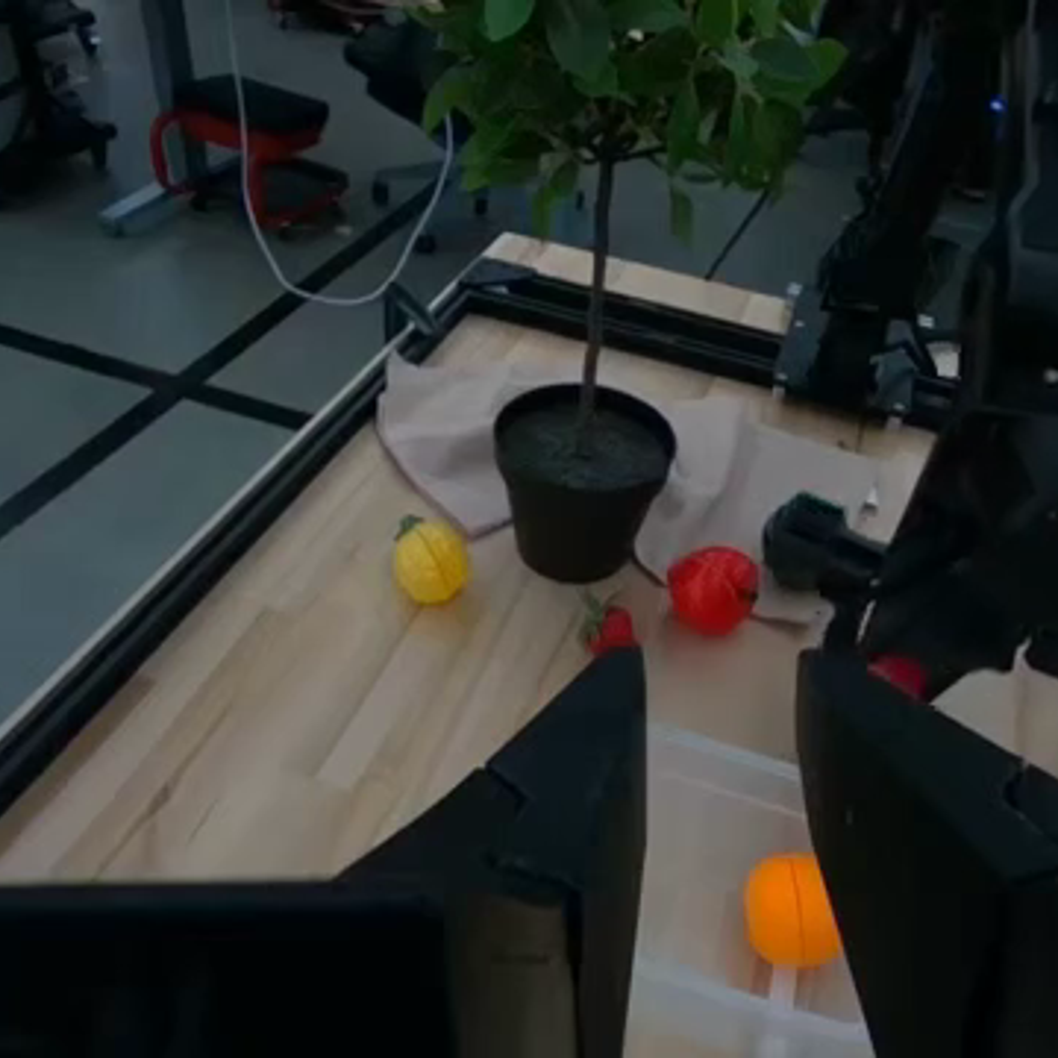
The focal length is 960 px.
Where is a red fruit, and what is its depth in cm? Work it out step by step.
Pixel: (712, 577)
Edges: (681, 620), (746, 555)
Apparent span = sqrt((746 - 681)^2 + (620 - 555)^2) = 92 px
Actual span: about 5.9 cm
Distance from the camera = focal length * actual span / apparent span = 960 * 5.9 / 92 = 61.6 cm
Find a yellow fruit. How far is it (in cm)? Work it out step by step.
Pixel: (427, 556)
Edges: (423, 603), (438, 525)
Apparent span = sqrt((438 - 423)^2 + (603 - 525)^2) = 79 px
Actual span: about 5.1 cm
Distance from the camera = focal length * actual span / apparent span = 960 * 5.1 / 79 = 62.0 cm
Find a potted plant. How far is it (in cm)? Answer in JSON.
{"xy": [589, 83], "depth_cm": 38.8}
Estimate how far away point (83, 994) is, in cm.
3.4
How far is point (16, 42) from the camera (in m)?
2.584
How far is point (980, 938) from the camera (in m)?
0.063
